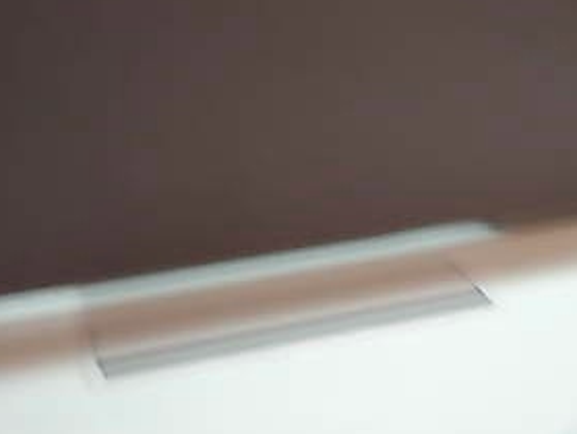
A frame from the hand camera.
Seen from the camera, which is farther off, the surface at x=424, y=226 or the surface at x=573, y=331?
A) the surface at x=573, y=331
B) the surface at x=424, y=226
B)
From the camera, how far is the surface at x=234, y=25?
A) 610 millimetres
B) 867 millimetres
B)
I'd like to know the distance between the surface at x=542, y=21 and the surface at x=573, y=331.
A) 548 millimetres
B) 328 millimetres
B)
